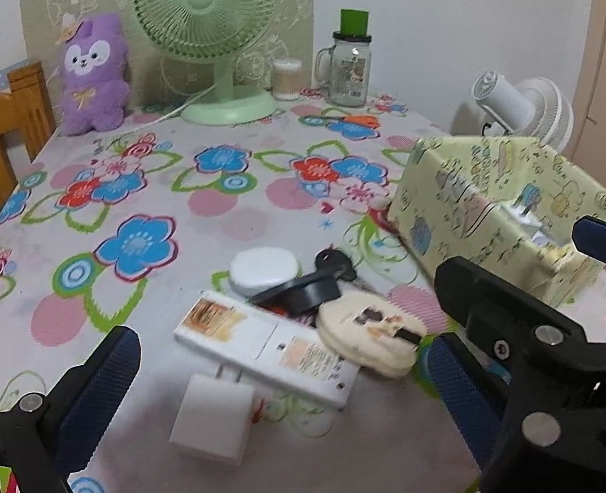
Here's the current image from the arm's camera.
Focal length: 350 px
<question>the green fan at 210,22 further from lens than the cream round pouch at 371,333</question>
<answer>yes</answer>
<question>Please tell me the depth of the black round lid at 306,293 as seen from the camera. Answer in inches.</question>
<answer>9.2 inches</answer>
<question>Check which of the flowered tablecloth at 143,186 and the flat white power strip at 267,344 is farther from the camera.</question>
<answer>the flowered tablecloth</answer>
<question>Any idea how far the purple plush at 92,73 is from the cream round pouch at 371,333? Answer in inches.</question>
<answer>22.6 inches</answer>
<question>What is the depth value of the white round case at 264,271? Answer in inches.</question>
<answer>10.4 inches</answer>
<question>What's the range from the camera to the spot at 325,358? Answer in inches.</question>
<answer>8.2 inches</answer>
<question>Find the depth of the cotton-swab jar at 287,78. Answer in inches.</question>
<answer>23.7 inches</answer>
